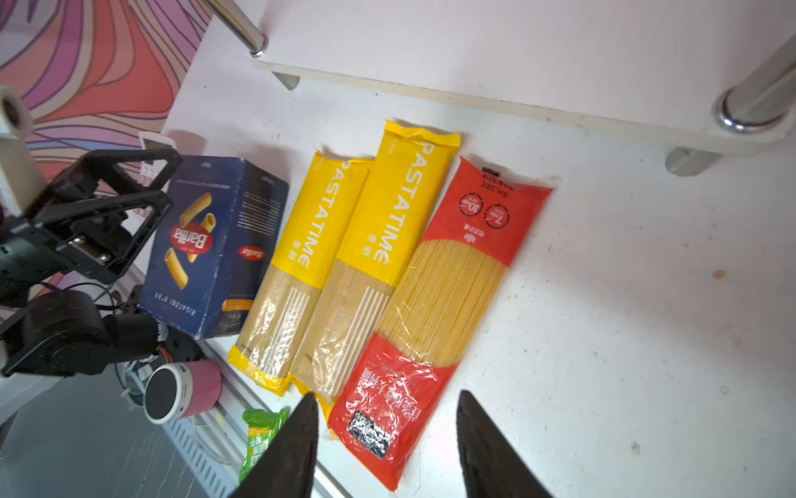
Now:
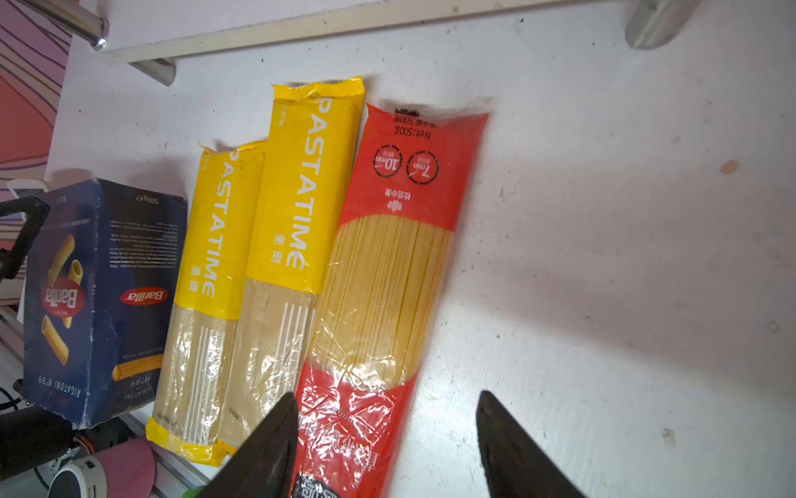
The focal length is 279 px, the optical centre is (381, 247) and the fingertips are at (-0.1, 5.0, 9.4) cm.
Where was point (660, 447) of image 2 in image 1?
[628, 454]
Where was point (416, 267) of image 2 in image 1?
[476, 286]
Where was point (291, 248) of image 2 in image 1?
[380, 247]
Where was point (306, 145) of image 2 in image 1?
[407, 174]
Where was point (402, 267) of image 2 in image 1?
[466, 283]
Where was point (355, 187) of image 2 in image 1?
[440, 216]
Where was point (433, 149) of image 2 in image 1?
[507, 205]
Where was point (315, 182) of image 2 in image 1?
[409, 203]
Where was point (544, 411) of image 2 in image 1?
[548, 412]
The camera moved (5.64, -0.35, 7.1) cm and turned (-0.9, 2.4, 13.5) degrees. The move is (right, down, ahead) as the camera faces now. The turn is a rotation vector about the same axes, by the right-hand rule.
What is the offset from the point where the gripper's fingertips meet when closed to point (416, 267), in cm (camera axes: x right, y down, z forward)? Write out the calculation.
Same point in image 1: (476, 286)
Lens distortion: small
Corrected for the turn = (476, 286) rotated by (0.9, -2.4, -13.5) degrees = (469, 260)
Shift in x = 469 - 416 = 53 px
Pixels from centre = 469 - 381 = 88 px
Depth = (focal length * move right - pixels from centre * move ahead) / shift = (279 * 5.64 - 88 * 7.1) / 53 = (1573.56 - 624.8) / 53 = 948.76 / 53 = 17.9 cm
Right of the camera = (x - centre x) * depth / focal length = (416 - 381) * 17.9 / 279 = 2.2 cm
Down from the camera = (y - centre y) * depth / focal length = (267 - 247) * 17.9 / 279 = 1.3 cm
From the fingertips = (right, down, depth) - fingertips = (2.2, 1.3, 17.9) - (-0.1, 5.0, 9.4) = (2.3, -3.7, 8.5) cm
Is that point where the fingertips would close? no
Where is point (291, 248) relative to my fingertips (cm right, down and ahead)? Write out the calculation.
Same point in image 1: (380, 247)
Lens distortion: small
Corrected for the turn = (380, 247) rotated by (0.9, -2.4, -13.5) degrees = (368, 244)
Shift in x = 368 - 291 = 77 px
Pixels from centre = 368 - 381 = -13 px
Depth = (focal length * move right - pixels from centre * move ahead) / shift = (279 * 5.64 - (-13) * 7.1) / 77 = (1573.56 - (-92.3)) / 77 = 1665.86 / 77 = 21.6 cm
Right of the camera = (x - centre x) * depth / focal length = (291 - 381) * 21.6 / 279 = -7.0 cm
Down from the camera = (y - centre y) * depth / focal length = (248 - 247) * 21.6 / 279 = 0.1 cm
From the fingertips = (right, down, depth) - fingertips = (-7.0, 0.1, 21.6) - (-0.1, 5.0, 9.4) = (-6.9, -4.9, 12.2) cm
Is that point where the fingertips would close? no
